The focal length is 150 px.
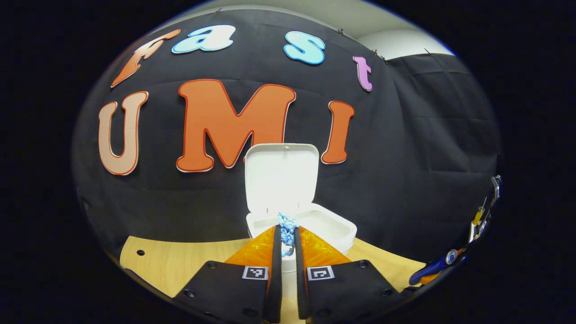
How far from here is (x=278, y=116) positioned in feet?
1.37

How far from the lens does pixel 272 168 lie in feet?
1.03

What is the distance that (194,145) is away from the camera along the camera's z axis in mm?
329

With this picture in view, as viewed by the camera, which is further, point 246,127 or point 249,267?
point 246,127

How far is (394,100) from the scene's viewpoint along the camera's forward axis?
0.58 meters

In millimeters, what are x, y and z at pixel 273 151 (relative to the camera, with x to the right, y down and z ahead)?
(-30, -32, 303)

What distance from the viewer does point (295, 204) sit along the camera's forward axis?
0.36m

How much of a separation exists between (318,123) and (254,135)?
0.23m

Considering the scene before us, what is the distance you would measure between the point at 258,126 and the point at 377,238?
34.11 inches

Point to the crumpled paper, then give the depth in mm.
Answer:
(287, 226), 133 mm

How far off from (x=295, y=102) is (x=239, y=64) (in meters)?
0.24

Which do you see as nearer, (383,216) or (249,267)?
(249,267)

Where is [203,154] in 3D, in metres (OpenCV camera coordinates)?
(-0.234, -0.032, 0.349)

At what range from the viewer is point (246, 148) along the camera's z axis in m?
0.40

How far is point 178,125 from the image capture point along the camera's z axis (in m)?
0.29

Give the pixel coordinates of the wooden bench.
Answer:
(171,263)

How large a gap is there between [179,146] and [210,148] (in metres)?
0.09

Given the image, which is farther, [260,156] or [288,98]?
[288,98]

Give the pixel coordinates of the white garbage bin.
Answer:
(315, 224)

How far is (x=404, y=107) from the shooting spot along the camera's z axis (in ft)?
1.81
